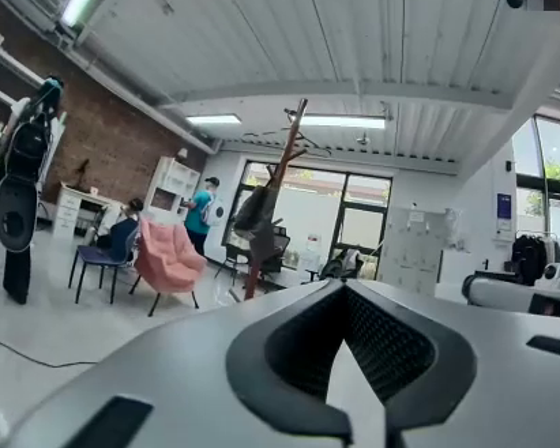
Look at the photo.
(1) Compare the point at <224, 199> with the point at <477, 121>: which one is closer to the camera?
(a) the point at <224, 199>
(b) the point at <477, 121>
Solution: b
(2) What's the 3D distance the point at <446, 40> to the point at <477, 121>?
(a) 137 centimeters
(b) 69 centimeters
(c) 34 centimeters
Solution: a
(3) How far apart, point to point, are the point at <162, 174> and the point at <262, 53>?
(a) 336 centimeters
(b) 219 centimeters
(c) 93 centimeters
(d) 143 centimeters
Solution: a
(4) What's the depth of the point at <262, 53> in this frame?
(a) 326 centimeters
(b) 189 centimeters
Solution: b
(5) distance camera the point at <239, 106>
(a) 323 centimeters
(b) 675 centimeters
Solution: a
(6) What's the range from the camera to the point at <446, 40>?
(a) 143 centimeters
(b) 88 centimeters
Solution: b
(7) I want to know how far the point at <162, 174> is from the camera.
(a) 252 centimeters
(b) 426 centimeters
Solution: b
